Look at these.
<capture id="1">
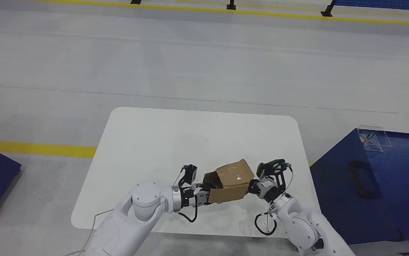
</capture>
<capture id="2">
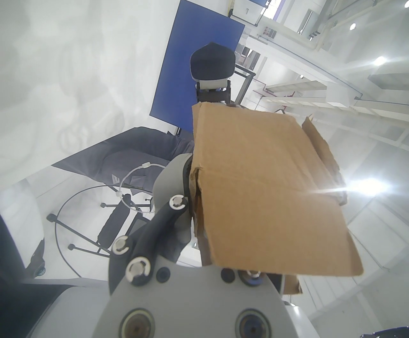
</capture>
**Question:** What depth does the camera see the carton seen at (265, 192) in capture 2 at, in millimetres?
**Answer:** 83 mm

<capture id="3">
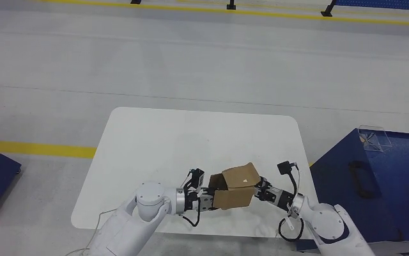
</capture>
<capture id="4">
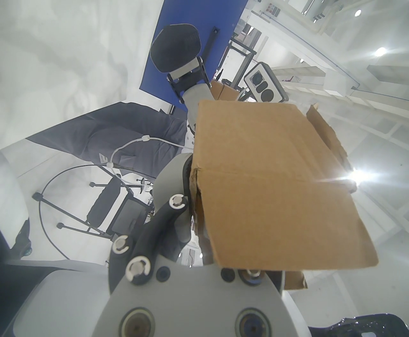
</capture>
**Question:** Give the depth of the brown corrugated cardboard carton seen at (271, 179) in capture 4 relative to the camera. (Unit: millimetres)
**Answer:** 78 mm

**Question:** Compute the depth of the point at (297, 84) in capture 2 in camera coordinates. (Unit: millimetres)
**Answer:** 5666 mm

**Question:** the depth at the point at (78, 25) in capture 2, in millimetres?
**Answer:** 166 mm

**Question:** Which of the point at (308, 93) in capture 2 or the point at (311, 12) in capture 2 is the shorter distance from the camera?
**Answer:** the point at (311, 12) in capture 2

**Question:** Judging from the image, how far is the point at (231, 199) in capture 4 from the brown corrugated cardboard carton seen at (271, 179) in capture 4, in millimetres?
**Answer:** 24 mm

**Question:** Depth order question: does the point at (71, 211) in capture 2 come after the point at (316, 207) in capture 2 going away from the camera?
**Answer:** yes

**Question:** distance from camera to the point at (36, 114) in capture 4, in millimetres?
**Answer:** 181 mm

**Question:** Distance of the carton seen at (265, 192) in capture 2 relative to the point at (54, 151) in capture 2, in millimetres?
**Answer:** 279 mm

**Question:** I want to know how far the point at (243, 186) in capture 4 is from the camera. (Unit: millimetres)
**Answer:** 75 mm

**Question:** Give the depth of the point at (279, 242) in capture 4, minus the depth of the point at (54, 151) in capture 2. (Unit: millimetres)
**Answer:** -149 mm

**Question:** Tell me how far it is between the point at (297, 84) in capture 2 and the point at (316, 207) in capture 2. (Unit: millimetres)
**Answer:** 7459 mm

